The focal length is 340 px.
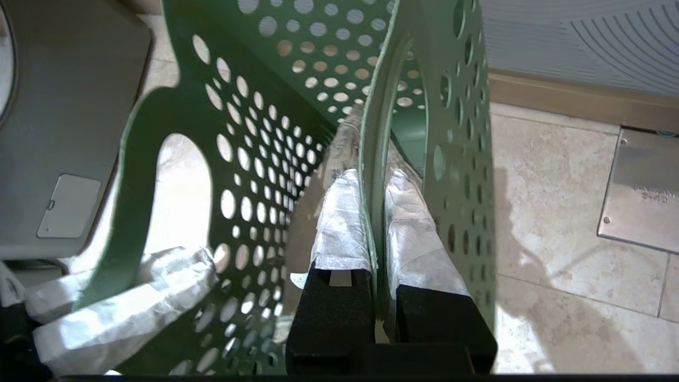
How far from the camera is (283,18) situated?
8.84 inches

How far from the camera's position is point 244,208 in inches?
9.61

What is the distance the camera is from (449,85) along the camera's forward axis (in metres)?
0.167

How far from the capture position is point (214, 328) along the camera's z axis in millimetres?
222

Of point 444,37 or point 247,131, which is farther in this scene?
point 247,131

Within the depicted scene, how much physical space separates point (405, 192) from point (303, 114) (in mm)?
214

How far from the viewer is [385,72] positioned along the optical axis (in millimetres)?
113

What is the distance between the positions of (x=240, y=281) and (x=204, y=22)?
0.169m

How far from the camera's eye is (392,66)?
0.380ft

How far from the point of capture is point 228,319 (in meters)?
0.232

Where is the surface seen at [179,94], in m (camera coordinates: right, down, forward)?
(-0.091, -0.055, 0.190)

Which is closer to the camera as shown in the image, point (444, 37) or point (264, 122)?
point (444, 37)

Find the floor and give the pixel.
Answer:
(551,191)

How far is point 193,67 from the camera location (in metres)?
0.197

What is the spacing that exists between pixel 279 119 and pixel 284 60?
4.7 cm

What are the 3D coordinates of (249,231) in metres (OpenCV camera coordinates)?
(-0.068, 0.029, 0.250)

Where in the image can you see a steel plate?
[639, 191]

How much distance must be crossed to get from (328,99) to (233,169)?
121mm
